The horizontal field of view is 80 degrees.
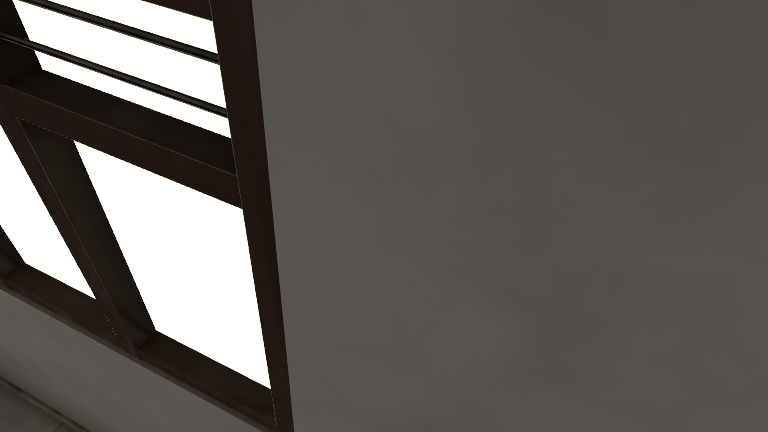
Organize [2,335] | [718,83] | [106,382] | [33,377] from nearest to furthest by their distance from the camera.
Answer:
[718,83]
[106,382]
[2,335]
[33,377]

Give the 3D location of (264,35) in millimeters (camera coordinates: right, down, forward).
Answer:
(-93, -141, 361)

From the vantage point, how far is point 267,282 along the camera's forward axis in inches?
23.90

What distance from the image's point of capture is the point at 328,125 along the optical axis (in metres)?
0.389

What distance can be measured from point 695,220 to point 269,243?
0.422 m

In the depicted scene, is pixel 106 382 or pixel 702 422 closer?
pixel 702 422

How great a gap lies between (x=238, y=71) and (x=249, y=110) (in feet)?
0.123

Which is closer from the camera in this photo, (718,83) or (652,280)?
(718,83)

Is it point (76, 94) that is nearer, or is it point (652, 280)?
point (652, 280)

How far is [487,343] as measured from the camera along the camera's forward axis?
476 millimetres

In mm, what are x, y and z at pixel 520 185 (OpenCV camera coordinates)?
(102, -23, 346)

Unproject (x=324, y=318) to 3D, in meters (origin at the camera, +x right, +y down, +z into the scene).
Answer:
(-0.075, 0.129, 0.582)

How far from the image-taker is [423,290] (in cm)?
46.7

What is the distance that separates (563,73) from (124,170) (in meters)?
0.677

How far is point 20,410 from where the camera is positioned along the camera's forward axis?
2041mm

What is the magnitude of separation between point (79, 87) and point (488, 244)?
0.562 metres

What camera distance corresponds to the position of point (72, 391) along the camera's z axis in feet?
5.143

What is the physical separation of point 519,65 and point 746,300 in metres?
0.232

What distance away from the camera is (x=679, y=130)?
277 mm

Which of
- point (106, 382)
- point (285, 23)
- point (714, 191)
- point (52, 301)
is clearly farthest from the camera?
point (106, 382)

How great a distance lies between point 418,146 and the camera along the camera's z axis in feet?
1.192

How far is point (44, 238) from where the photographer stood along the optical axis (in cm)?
104.1

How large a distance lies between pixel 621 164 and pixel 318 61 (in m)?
0.229
